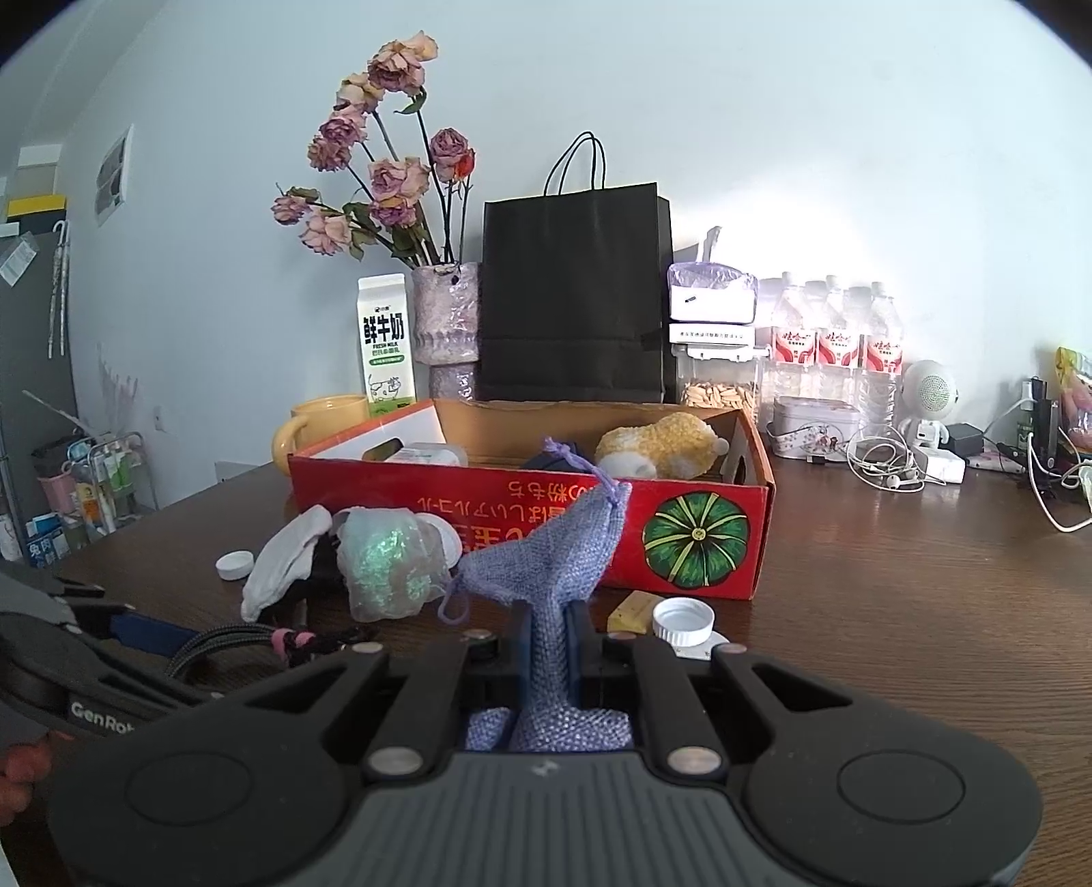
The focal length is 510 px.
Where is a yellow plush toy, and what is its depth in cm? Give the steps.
Position in the image: (680, 447)
Edges: (598, 445), (728, 445)
Size in pixels = 728 − 598 = 130 px
Physical size ≈ 10.6 cm
Depth = focal length × physical size ÷ size in pixels = 510 × 10.6 ÷ 130 = 41.6 cm
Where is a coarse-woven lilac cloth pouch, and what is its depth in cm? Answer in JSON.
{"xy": [551, 568], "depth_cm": 15.5}
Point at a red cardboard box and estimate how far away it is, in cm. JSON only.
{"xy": [491, 500], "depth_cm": 29.9}
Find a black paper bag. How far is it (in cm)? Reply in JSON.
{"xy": [574, 269], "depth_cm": 60.9}
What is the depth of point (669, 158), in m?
0.594
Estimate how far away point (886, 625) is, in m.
0.239
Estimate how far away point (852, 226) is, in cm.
53.3
